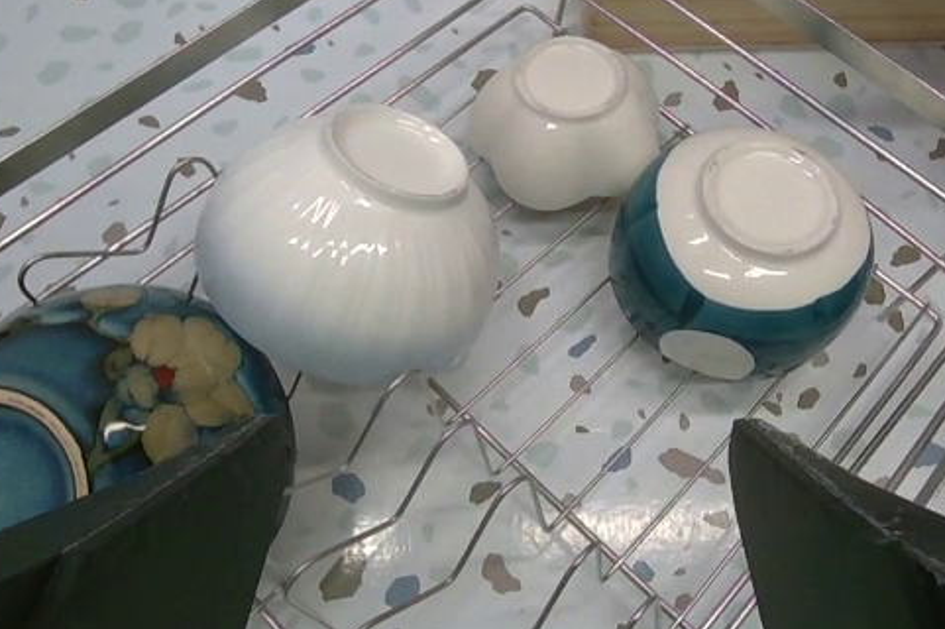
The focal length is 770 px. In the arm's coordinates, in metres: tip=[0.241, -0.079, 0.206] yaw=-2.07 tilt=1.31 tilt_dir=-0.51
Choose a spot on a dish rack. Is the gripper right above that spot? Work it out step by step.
Dish rack: pixel (507, 580)
Where the gripper would land: (502, 581)
Gap right in the image ≈ 0.002 m
Gap up in the image ≈ 0.001 m
Image right, in the arm's axes = (cos(yaw), sin(yaw)) = (cos(-2.07), sin(-2.07)) = (-0.479, -0.878)
Image up, in the arm's axes = (-sin(yaw), cos(yaw)) = (0.878, -0.479)
Move = gap right × image right + gap up × image up = 0.002 × (-0.479, -0.878) + 0.001 × (0.878, -0.479) = (0.000, -0.002) m
Goal = tip + move = (0.241, -0.079) + (0.000, -0.002) = (0.241, -0.081) m
Length of the move = √(0.000² + (-0.002)²) = 0.002 m
Lined up (within 0.02 m)? 0.002 < 0.02, so yes
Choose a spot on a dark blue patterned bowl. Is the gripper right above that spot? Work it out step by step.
Dark blue patterned bowl: pixel (101, 380)
Where the gripper would land: (502, 581)
Gap right in the image ≈ -0.120 m
Gap up in the image ≈ 0.039 m
Image right, in the arm's axes = (cos(yaw), sin(yaw)) = (cos(-2.07), sin(-2.07)) = (-0.479, -0.878)
Image up, in the arm's axes = (-sin(yaw), cos(yaw)) = (0.878, -0.479)
Move = gap right × image right + gap up × image up = -0.120 × (-0.479, -0.878) + 0.039 × (0.878, -0.479) = (0.092, 0.087) m
Goal = tip + move = (0.241, -0.079) + (0.092, 0.087) = (0.333, 0.008) m
Length of the move = √(0.092² + 0.087²) = 0.127 m
Lined up (within 0.02 m)? 0.127 ≥ 0.02, so no
